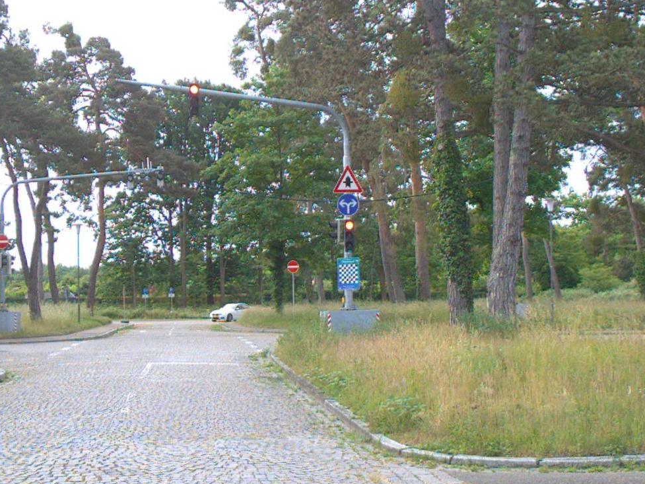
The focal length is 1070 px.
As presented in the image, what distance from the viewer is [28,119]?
4883 centimetres

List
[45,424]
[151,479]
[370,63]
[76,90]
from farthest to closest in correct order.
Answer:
1. [76,90]
2. [370,63]
3. [45,424]
4. [151,479]

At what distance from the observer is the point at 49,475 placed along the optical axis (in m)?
9.17

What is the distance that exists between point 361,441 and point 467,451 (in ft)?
5.62

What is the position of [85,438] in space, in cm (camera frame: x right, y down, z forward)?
(-262, 207, 1155)

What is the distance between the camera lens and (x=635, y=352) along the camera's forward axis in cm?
1354

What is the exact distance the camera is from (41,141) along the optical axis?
158ft

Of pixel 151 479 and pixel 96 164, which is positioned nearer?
pixel 151 479

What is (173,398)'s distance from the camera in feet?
53.7

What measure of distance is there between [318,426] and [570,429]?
378cm

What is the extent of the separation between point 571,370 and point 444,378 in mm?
2197

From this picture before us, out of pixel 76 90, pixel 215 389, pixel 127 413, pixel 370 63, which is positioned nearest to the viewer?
pixel 127 413

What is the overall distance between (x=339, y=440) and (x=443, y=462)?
1589mm

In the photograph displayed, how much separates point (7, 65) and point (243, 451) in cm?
4188

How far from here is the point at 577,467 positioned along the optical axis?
9.92m

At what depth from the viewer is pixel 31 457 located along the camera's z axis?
10.4 m

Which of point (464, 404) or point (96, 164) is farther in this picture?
point (96, 164)

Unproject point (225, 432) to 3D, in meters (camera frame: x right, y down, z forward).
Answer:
(-1.14, 2.14, 12.47)

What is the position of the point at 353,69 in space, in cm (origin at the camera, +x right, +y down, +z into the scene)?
(96, -518, 3405)

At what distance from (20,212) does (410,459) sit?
44556mm

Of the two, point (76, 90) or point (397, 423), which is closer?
point (397, 423)

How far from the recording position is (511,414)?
37.6 ft

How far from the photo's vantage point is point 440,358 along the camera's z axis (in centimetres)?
1488
